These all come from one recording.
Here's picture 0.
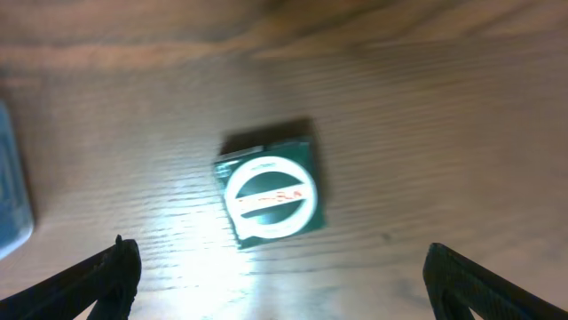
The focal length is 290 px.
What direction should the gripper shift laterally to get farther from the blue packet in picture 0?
right
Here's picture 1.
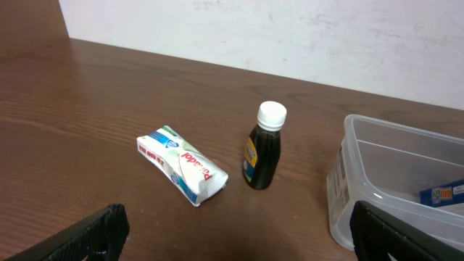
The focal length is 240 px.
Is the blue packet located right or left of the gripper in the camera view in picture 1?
right
